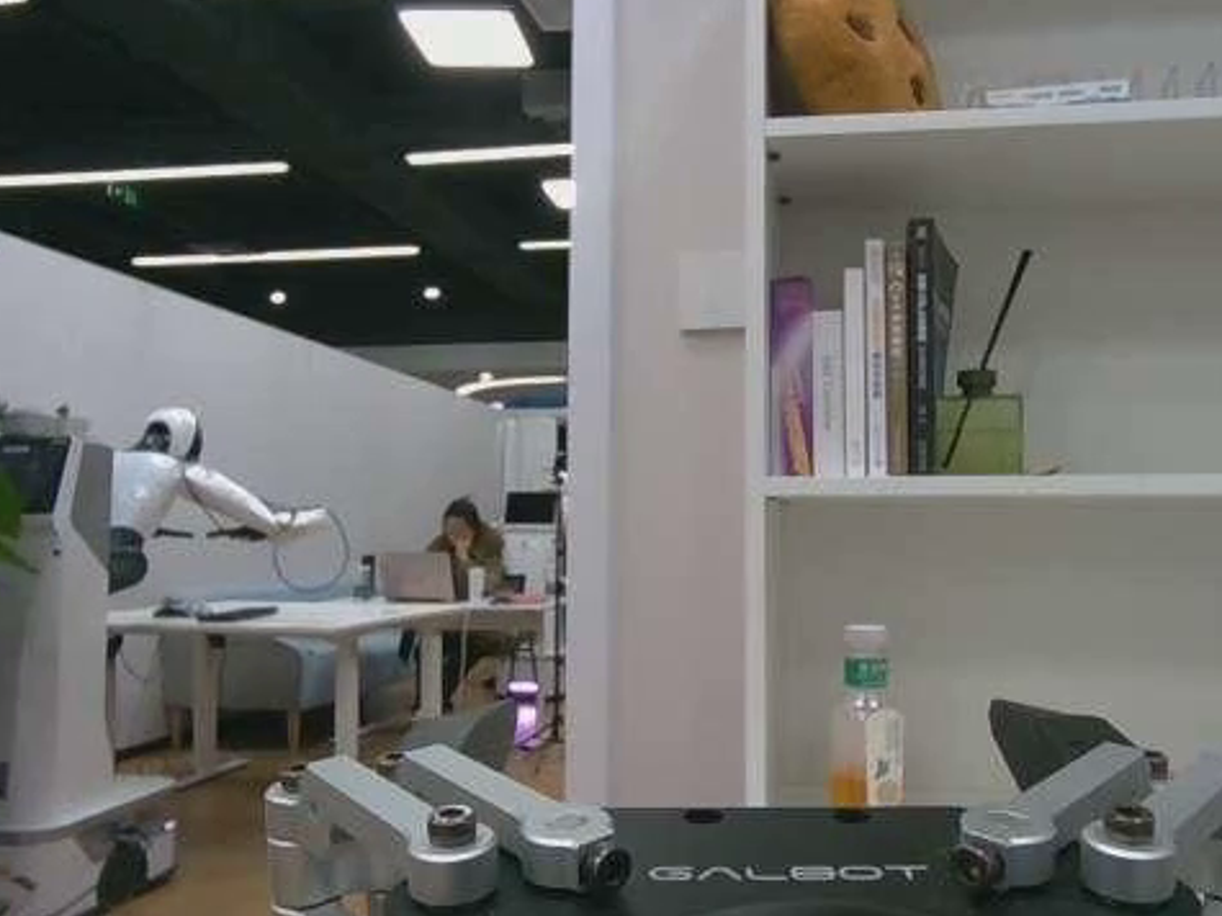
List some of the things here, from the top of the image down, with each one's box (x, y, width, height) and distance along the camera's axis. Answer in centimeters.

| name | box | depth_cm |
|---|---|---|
| book | [983, 80, 149, 28] | 99.9 |
| book | [906, 219, 54, 254] | 98.8 |
| book | [885, 242, 26, 234] | 99.2 |
| book | [844, 268, 23, 211] | 99.4 |
| book | [769, 278, 44, 198] | 101.2 |
| book | [813, 311, 33, 168] | 100.1 |
| laptop | [376, 551, 79, 51] | 469.5 |
| white table | [108, 600, 443, 185] | 333.6 |
| plastic bottle | [828, 625, 75, 183] | 92.8 |

